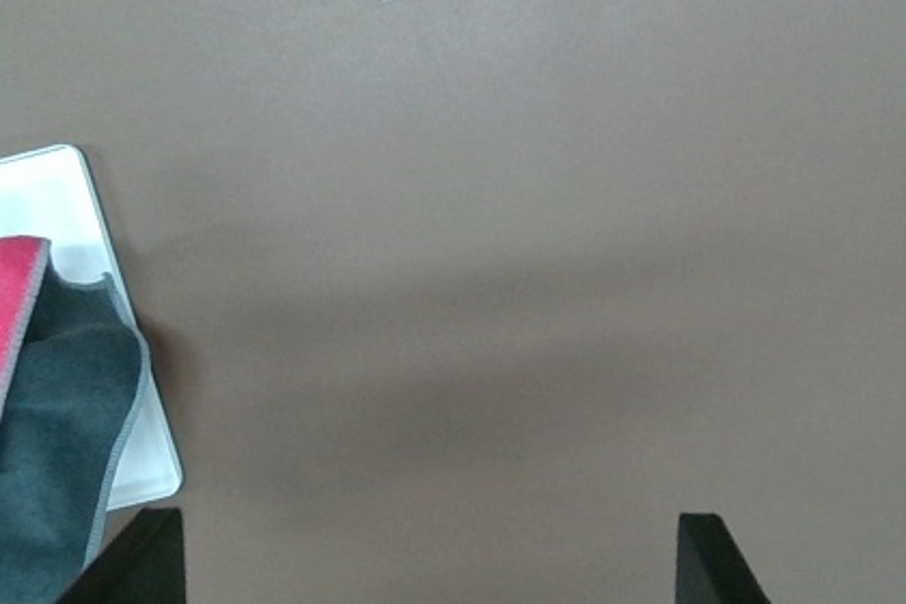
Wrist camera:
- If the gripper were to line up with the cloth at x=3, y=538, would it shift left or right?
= left
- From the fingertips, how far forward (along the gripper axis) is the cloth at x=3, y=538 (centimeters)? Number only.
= 26.2
